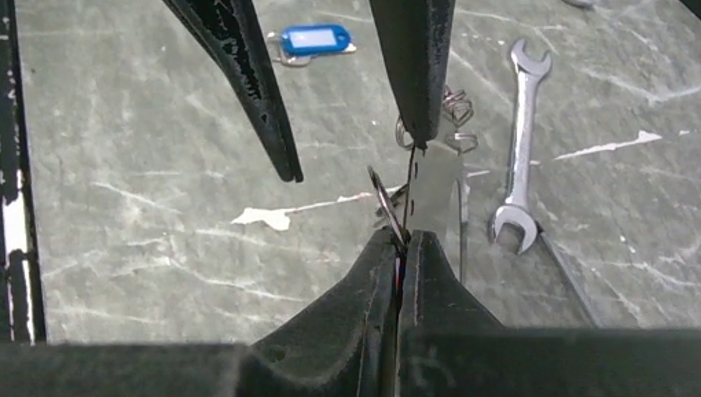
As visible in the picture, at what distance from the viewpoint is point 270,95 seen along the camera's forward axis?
0.119 metres

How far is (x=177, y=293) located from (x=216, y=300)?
21 mm

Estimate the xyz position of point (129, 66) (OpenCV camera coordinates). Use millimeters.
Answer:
(-137, -84, 393)

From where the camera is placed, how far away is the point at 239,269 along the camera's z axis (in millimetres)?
362

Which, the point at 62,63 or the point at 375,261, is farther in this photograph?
the point at 62,63

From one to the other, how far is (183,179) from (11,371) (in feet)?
1.143

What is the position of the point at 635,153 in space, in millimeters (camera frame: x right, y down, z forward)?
(220, -35, 434)

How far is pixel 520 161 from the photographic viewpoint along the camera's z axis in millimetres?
411

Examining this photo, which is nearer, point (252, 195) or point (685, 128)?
point (252, 195)

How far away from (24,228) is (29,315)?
48mm

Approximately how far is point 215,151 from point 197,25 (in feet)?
0.931

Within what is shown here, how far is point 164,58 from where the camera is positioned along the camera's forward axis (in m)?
0.399

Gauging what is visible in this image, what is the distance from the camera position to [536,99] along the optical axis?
435mm

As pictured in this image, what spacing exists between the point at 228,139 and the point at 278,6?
108 millimetres

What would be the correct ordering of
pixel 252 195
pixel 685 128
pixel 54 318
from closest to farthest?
pixel 54 318 < pixel 252 195 < pixel 685 128

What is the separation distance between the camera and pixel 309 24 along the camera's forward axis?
424mm

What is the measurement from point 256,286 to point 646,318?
0.261 metres

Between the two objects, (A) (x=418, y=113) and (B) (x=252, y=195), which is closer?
(A) (x=418, y=113)

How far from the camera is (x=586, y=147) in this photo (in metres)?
0.428

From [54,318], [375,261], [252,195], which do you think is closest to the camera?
[375,261]

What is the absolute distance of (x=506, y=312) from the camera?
1.239ft

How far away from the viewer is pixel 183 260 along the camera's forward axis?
1.178ft

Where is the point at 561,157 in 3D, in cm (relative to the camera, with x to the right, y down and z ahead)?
(15.5, -3.0, 42.2)
